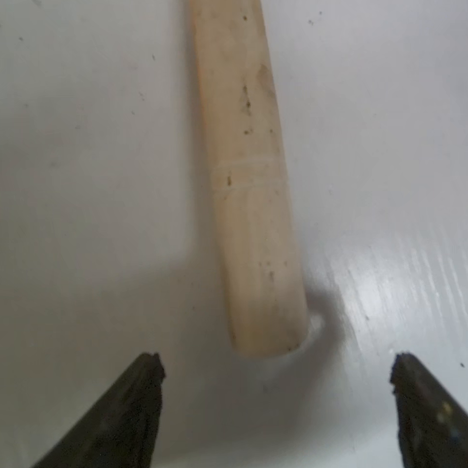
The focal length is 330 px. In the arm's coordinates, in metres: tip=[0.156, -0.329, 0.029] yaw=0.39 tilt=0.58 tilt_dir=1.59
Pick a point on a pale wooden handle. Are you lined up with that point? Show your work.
Pale wooden handle: pixel (267, 307)
Spot straight below the gripper: (266, 345)
Offset right in the picture ≈ -0.005 m
Offset up in the picture ≈ 0.019 m
Picture right, in the arm's axes = (cos(yaw), sin(yaw)) = (cos(0.39), sin(0.39)) = (0.925, 0.380)
Picture up, in the arm's axes = (-sin(yaw), cos(yaw)) = (-0.380, 0.925)
Move = offset right · picture right + offset up · picture up = -0.005 · (0.925, 0.380) + 0.019 · (-0.380, 0.925) = (-0.012, 0.016) m
Goal = tip + move = (0.156, -0.329) + (-0.012, 0.016) = (0.144, -0.313) m
Distance to move = √((-0.012)² + 0.016²) = 0.02000 m
Lined up (within 0.02 m)? 0.02000 ≥ 0.02, so no
